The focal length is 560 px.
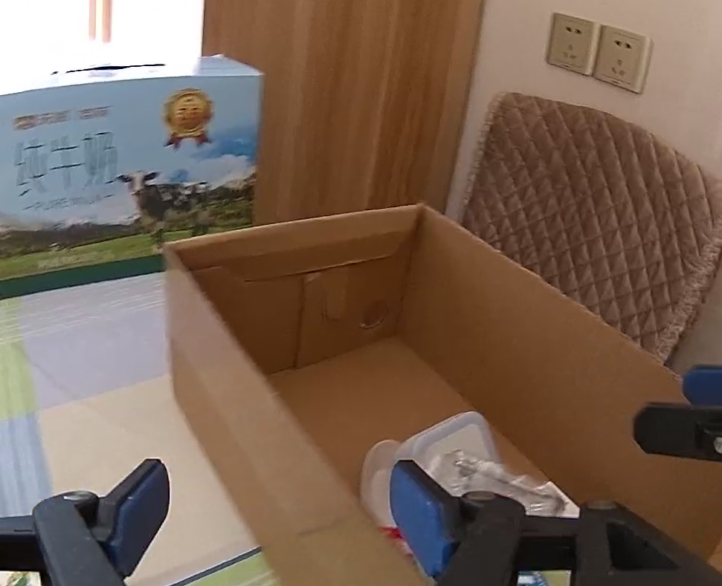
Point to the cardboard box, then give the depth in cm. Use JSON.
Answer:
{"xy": [218, 384], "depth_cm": 28.5}

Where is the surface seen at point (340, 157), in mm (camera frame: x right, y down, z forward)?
(-28, -201, 804)

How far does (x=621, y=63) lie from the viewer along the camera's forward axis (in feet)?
2.289

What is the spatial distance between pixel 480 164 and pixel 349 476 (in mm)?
634

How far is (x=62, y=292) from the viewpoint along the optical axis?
0.483m

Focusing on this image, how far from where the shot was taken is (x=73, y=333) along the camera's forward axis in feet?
1.421

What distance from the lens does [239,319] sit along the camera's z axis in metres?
0.384

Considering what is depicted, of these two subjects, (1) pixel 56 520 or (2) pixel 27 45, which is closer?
(1) pixel 56 520

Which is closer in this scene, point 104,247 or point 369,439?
point 369,439

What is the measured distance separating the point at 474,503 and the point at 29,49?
1.741m

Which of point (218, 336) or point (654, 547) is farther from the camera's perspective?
point (218, 336)

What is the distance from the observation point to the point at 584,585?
0.067m

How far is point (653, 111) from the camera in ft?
2.244

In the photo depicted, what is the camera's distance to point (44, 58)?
1.278m

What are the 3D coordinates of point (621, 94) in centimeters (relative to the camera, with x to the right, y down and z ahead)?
(38.8, -29.2, 71.3)

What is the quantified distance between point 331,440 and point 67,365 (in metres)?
0.220

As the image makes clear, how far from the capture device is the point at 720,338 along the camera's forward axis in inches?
26.42

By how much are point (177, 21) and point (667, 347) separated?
2.461 feet
